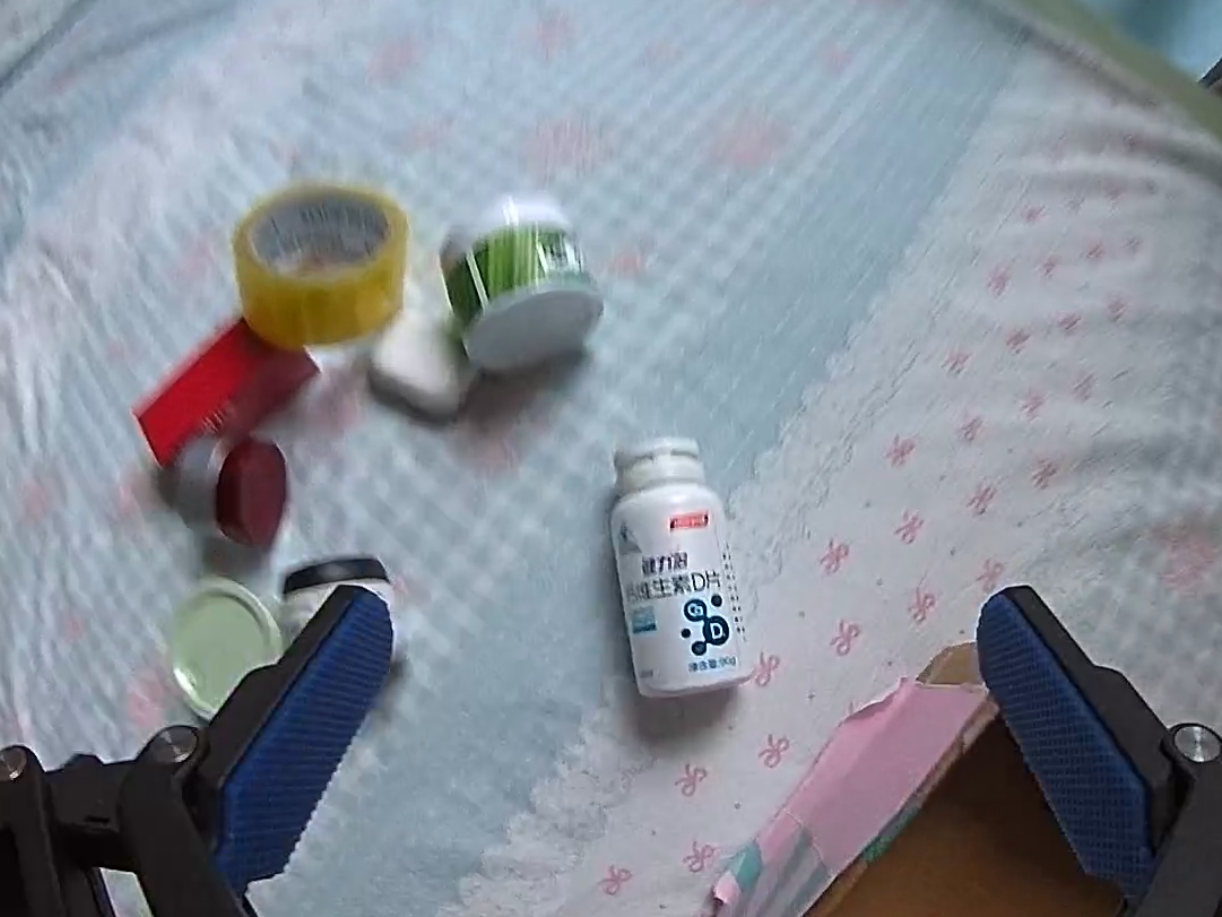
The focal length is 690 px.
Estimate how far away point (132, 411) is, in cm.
33.1
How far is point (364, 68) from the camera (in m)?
0.425
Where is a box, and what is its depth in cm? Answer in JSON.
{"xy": [918, 880], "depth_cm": 24.5}
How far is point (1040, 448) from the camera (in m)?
0.324
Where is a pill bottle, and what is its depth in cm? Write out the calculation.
Position in the image: (681, 574)
Endpoints: (656, 440), (698, 693)
Size in pixels = √((698 - 656)² + (693 - 440)²) = 256 px
Actual size ≈ 10.7 cm
Depth = focal length × actual size / size in pixels = 690 × 10.7 / 256 = 28.8 cm
